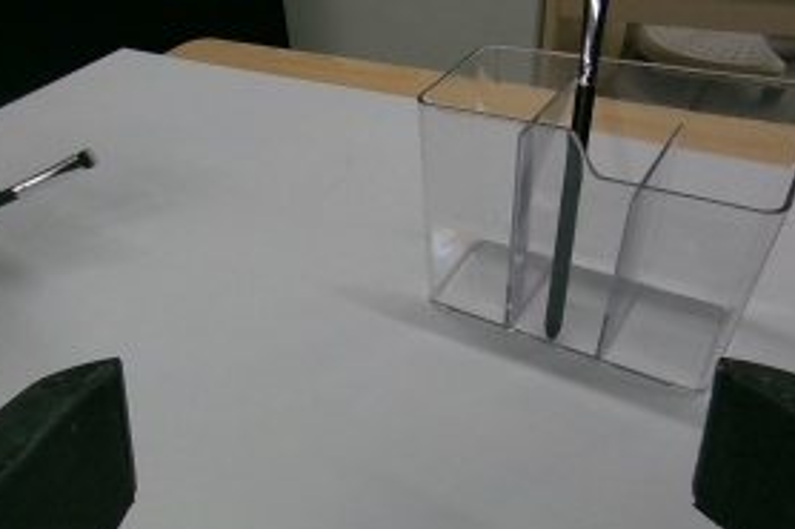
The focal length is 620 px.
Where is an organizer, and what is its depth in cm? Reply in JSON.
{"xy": [693, 164], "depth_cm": 24.5}
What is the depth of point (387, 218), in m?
0.357
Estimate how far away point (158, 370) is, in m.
0.291
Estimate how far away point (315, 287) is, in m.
0.321
